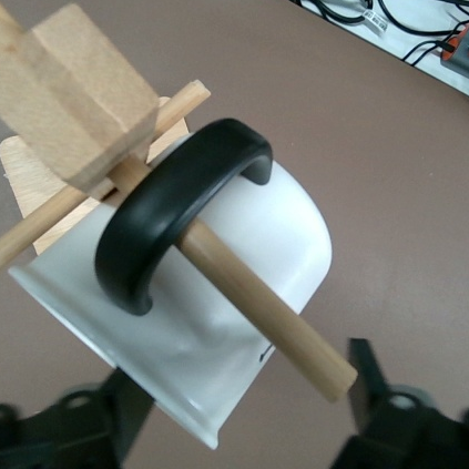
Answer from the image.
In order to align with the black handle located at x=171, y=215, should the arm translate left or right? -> Left
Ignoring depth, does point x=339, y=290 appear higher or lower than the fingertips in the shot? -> Higher
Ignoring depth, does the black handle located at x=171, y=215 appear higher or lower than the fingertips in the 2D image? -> Higher
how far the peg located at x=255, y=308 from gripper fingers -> ~2.8 inches
